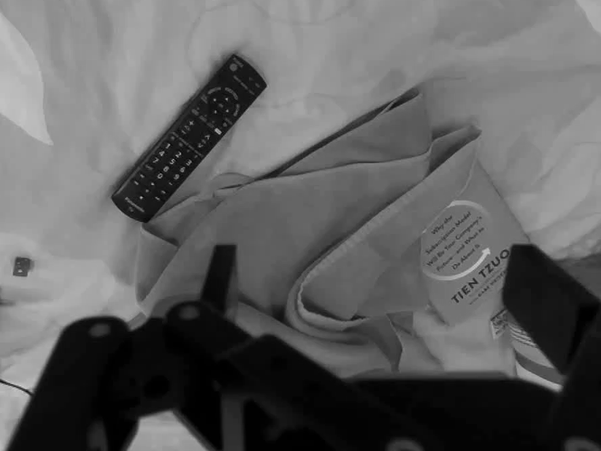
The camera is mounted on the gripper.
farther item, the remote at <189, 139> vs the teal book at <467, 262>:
the teal book
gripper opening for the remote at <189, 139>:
1.9 inches
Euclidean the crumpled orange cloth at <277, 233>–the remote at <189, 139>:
5.6 inches
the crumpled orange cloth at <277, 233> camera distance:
22.3 inches
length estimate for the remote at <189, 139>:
8.3 inches
